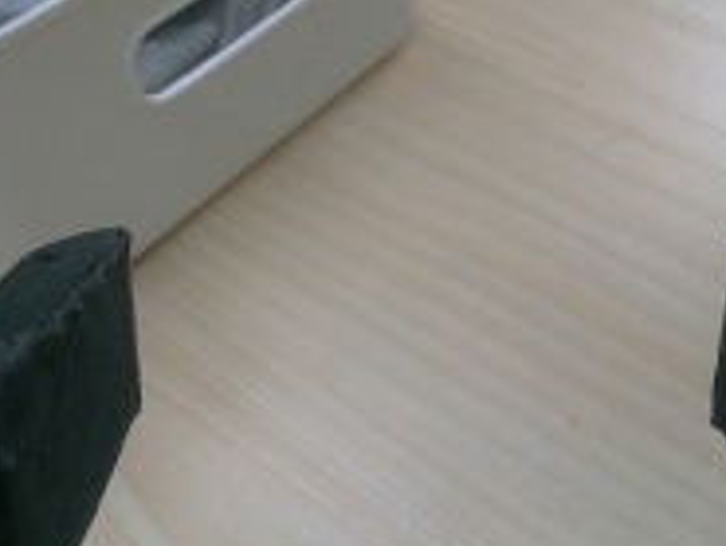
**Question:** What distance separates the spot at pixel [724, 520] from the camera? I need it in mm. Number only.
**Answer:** 200

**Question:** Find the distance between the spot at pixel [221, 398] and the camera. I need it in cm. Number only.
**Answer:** 22.2

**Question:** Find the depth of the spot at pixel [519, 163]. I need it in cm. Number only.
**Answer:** 26.2

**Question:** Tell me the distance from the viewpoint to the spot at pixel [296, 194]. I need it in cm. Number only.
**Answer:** 25.8

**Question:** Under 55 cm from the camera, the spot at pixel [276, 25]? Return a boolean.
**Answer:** true

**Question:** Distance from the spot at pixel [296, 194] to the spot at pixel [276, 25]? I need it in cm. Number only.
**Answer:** 5.3

